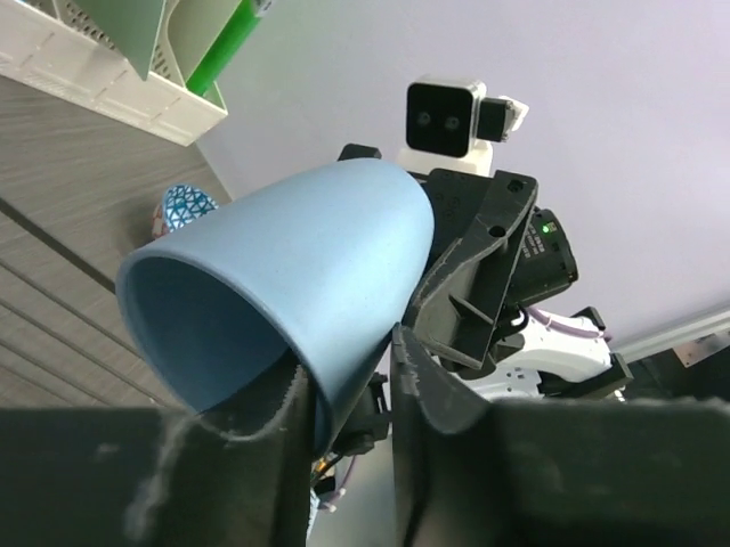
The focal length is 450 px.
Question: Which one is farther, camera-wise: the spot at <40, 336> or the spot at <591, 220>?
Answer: The spot at <591, 220>.

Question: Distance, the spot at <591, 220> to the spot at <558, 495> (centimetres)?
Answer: 72.7cm.

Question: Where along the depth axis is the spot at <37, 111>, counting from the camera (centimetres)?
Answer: 46.2cm.

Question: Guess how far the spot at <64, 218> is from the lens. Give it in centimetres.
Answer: 43.6cm.

